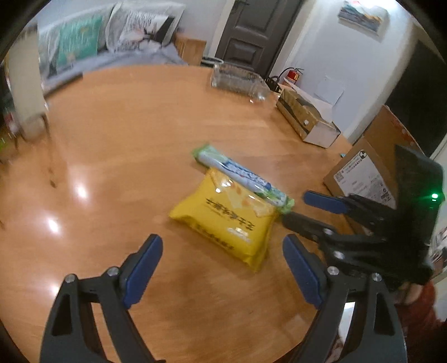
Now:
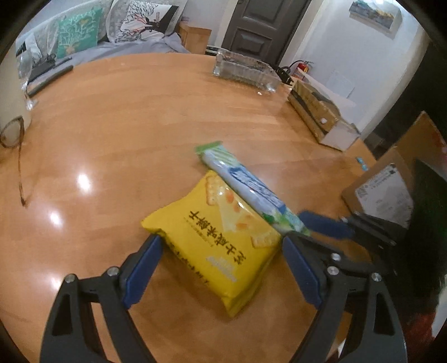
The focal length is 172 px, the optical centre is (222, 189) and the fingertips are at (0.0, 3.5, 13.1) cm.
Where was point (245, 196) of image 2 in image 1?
[240, 182]
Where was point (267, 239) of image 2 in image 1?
[265, 210]
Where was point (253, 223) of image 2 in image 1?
[252, 200]
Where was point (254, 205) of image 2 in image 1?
[247, 187]
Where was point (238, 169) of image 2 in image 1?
[228, 163]
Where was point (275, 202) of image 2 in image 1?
[262, 183]
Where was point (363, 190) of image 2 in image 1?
[340, 174]
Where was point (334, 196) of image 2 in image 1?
[317, 182]
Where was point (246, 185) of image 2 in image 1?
[237, 174]
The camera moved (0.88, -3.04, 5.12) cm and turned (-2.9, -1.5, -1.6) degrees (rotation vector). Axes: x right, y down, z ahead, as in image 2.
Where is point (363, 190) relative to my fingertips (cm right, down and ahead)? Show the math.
Same point in image 1: (340, 174)
Lens distortion: too large to triangulate
Estimated depth: about 17.6 cm
Right of the camera: about 19.2 cm
Down from the camera: about 0.1 cm
From the fingertips = (right, down, depth) - fingertips = (19.2, 0.1, 17.6) - (0.0, 3.5, 13.1) = (19.2, -3.4, 4.5) cm
Would closing now pinch that exact spot? no
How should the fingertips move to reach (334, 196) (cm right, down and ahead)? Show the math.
Same point in image 1: (317, 182)
Lens distortion: too large to triangulate
Estimated depth: about 21.8 cm
Right of the camera: about 16.7 cm
Down from the camera: about 1.1 cm
From the fingertips = (right, down, depth) - fingertips = (16.7, 1.1, 21.8) - (0.0, 3.5, 13.1) = (16.7, -2.4, 8.7) cm
Would closing now pinch that exact spot? no
